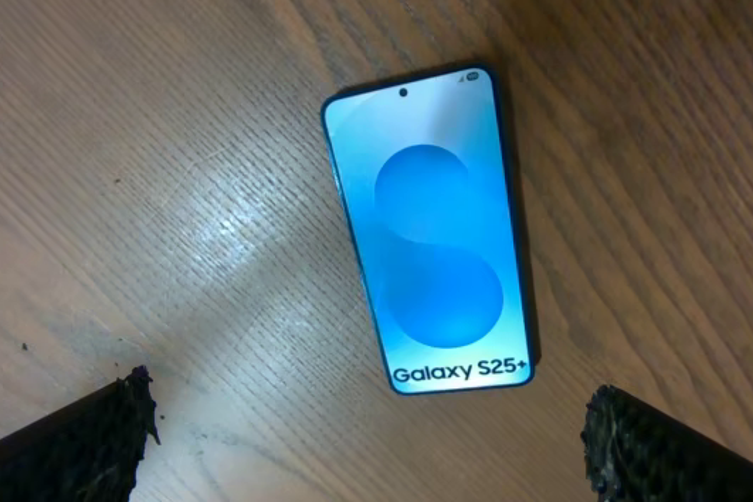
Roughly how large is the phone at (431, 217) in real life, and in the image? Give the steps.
True size ≈ 15.7 cm
Endpoints: (404, 80), (466, 389)
Size in pixels = sqrt((466 - 404)^2 + (389 - 80)^2) = 315 px
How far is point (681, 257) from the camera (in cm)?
21.0
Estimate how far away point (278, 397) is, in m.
0.273
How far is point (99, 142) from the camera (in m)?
0.229
